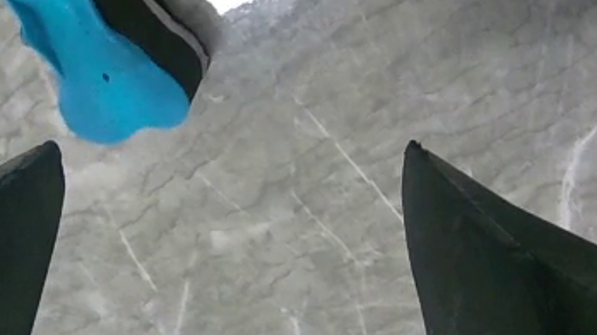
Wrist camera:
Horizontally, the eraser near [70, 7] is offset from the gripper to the left.
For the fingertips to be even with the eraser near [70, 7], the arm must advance 32 mm.
